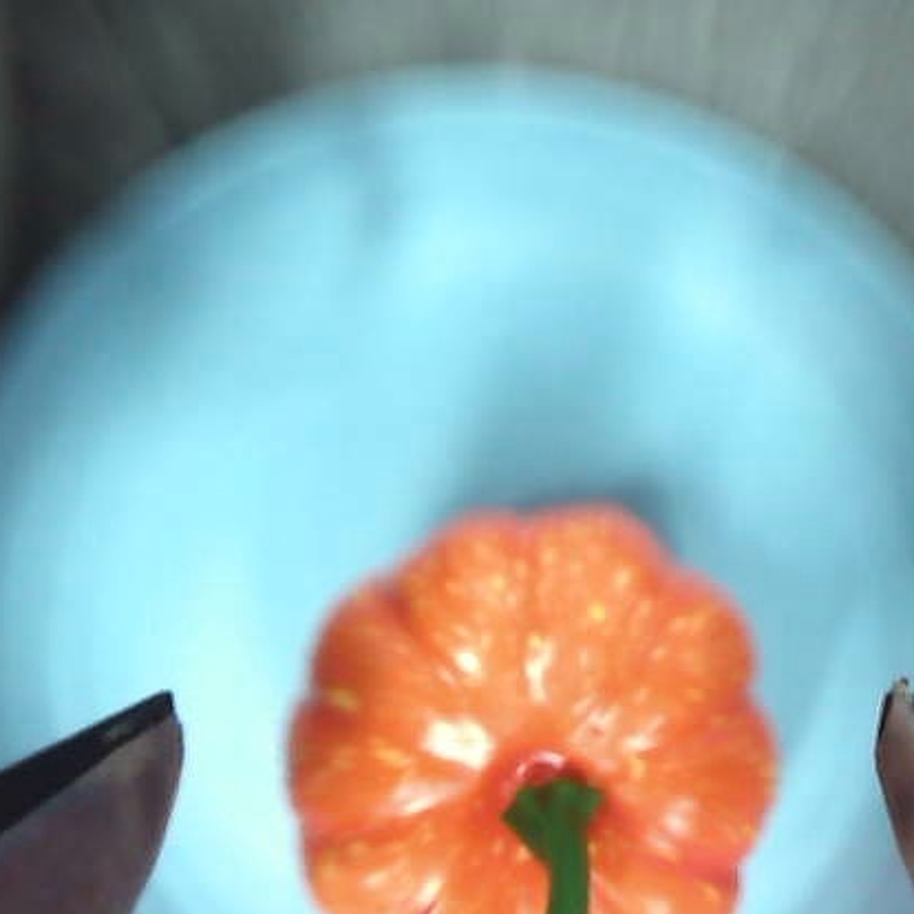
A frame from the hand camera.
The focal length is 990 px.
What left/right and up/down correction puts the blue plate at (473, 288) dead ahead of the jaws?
left: 12 mm and up: 45 mm

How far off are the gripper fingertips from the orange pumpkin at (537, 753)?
about 11 mm

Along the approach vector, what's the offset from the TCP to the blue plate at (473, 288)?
about 89 mm

